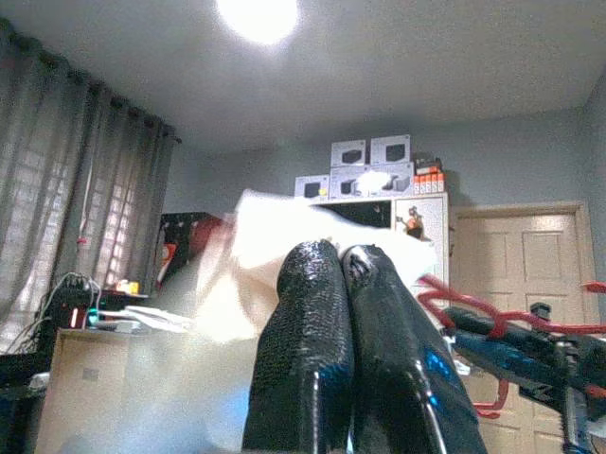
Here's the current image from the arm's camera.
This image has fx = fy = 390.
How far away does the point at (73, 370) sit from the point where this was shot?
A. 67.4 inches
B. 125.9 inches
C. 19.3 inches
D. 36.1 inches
D.
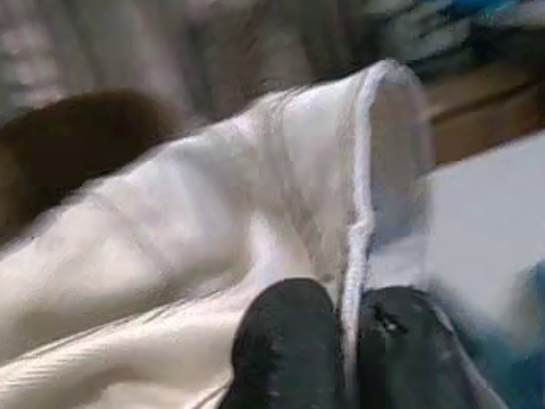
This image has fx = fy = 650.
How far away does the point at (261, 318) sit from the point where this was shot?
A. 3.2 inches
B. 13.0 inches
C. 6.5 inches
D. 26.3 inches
A.
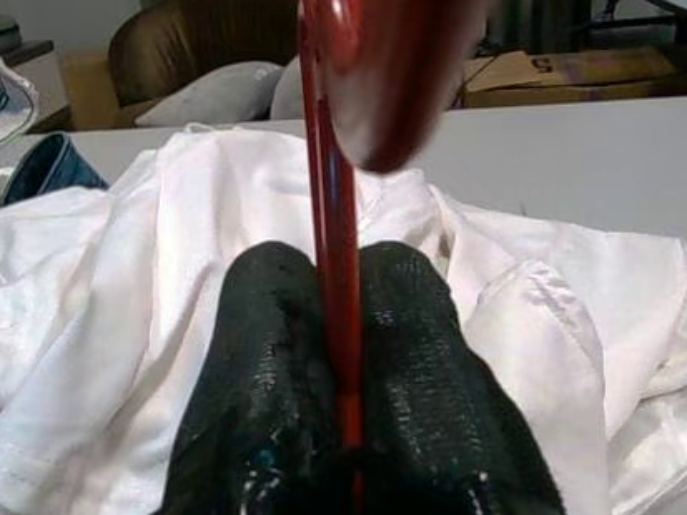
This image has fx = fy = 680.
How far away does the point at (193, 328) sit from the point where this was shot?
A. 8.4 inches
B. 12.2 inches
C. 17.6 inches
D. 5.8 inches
A.
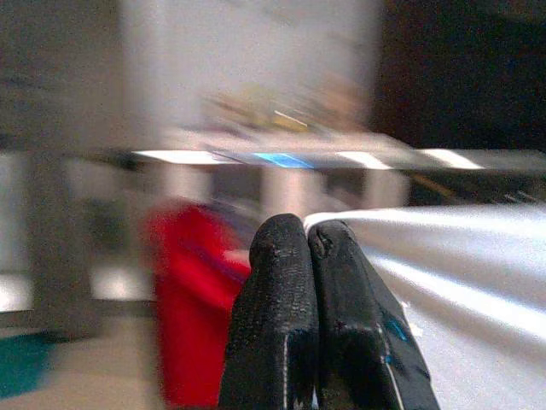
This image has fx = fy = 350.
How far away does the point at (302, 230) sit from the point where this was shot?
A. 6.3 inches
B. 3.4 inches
B.
